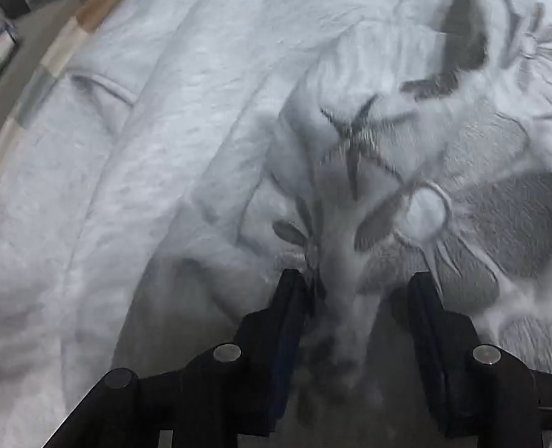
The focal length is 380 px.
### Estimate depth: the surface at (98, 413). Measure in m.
About 0.066 metres from the camera.

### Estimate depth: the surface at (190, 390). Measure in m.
About 0.069 metres from the camera.

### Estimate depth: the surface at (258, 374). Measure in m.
About 0.075 metres from the camera.

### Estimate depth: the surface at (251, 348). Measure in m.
About 0.082 metres from the camera.

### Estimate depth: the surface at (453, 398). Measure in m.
About 0.062 metres from the camera.

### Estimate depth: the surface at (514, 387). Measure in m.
About 0.056 metres from the camera.

